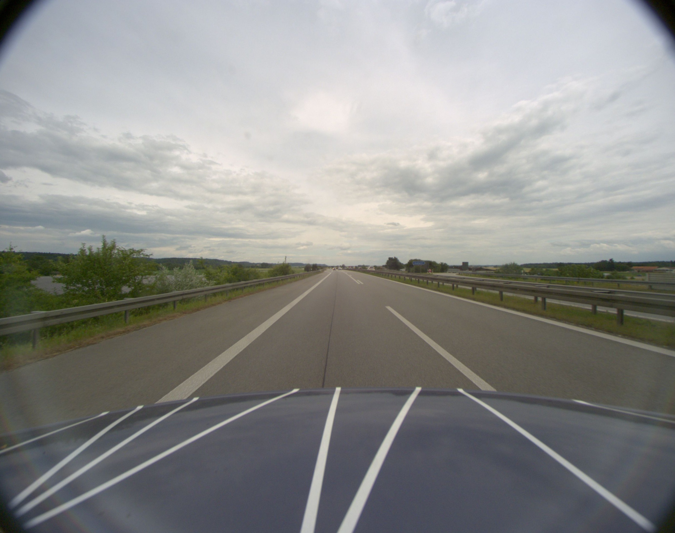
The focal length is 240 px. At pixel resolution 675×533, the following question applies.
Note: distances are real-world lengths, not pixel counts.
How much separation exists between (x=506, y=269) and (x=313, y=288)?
249 ft

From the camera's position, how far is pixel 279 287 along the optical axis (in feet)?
63.5

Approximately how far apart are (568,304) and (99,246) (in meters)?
16.8

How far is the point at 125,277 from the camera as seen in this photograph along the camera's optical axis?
10.4 m

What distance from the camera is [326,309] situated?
927 cm

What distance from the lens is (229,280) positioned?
20.2m

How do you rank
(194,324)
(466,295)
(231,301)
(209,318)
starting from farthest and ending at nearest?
1. (466,295)
2. (231,301)
3. (209,318)
4. (194,324)

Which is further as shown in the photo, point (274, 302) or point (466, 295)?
point (466, 295)

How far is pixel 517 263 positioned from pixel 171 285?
85.8 m

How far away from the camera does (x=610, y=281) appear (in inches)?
764

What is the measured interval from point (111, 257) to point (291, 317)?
891 cm

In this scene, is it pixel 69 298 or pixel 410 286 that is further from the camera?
pixel 410 286

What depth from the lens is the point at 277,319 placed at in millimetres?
7572

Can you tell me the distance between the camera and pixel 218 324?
7.09m

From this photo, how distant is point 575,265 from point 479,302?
42.0 meters

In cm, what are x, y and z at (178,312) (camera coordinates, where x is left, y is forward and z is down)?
(595, 881, 161)

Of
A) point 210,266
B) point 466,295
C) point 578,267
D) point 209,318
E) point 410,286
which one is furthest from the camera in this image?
point 578,267

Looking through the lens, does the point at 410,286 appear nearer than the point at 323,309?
No

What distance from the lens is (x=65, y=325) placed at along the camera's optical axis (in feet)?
16.5

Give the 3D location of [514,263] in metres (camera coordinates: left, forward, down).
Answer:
(-53.11, 71.58, -1.67)

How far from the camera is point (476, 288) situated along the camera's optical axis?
34.7 feet

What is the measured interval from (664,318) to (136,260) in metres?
17.8

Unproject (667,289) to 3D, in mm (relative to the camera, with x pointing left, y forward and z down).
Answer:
(-23232, 16768, 1464)
